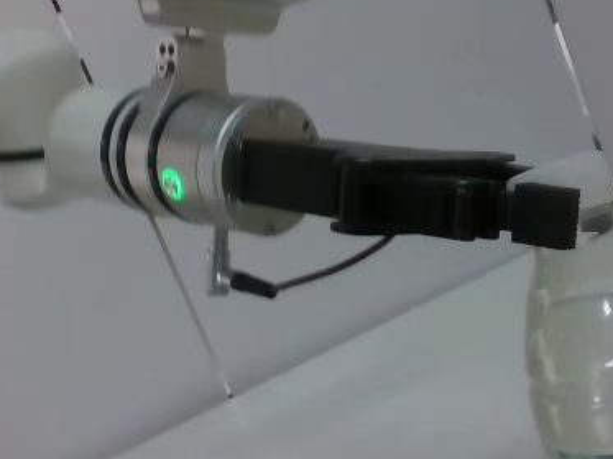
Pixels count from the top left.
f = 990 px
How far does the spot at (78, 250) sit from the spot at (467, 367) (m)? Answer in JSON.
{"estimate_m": 0.335}

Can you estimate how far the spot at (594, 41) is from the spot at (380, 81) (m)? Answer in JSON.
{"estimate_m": 0.187}

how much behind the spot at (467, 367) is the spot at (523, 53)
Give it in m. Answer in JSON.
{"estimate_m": 0.182}

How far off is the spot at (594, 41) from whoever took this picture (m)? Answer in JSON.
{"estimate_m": 0.857}

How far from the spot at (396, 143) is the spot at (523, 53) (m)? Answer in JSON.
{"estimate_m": 0.144}

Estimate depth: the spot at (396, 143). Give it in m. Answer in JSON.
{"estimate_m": 0.880}

